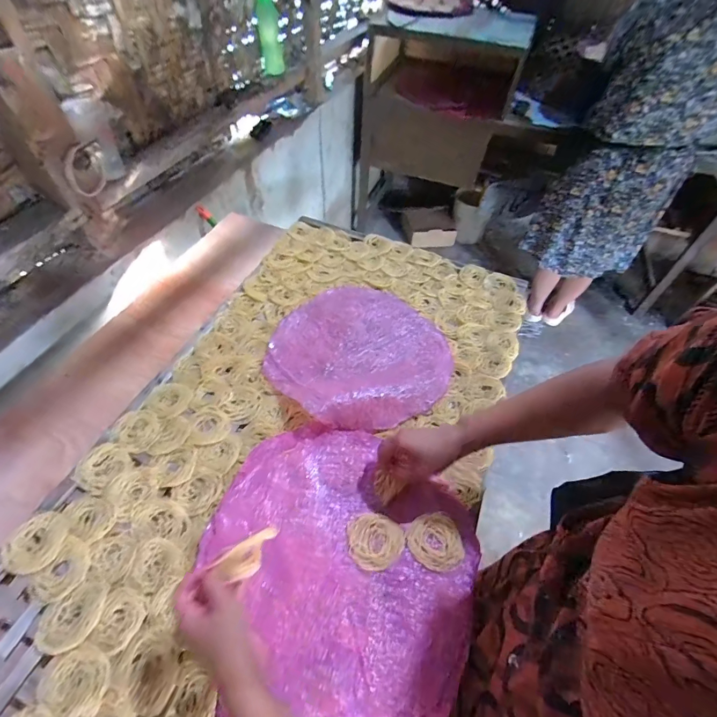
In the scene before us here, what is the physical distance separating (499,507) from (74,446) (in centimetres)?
128.2

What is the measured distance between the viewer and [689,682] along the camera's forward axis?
0.197 metres

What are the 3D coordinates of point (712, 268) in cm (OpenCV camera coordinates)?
(180.1, -46.0, 198.9)

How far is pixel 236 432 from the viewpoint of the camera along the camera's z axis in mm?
663

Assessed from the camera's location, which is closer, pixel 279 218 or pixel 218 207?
pixel 218 207

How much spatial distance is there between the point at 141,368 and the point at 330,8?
2.009 m

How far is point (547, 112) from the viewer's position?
153.9 cm

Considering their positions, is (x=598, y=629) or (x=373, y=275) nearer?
(x=598, y=629)

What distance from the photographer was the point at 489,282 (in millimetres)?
942

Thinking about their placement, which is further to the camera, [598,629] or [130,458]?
[130,458]

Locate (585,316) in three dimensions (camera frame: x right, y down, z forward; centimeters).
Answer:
(115.0, -21.3, 197.8)

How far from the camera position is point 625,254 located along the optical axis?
1.643 m

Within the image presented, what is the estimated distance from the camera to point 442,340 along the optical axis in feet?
2.678

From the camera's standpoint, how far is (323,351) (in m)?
0.776

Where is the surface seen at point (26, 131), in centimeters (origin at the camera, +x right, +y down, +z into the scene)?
(-60.1, -41.1, 70.6)

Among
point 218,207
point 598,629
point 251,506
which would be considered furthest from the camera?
point 218,207

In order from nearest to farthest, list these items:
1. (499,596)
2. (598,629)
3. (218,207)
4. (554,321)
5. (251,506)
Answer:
(598,629)
(499,596)
(251,506)
(218,207)
(554,321)

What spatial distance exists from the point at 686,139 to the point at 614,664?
157.5 centimetres

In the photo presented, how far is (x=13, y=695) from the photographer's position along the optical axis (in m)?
0.454

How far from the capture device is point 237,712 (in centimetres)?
34.2

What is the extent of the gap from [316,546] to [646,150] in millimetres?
1528

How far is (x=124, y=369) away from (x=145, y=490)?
0.877 ft

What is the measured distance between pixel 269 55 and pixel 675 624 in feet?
5.921
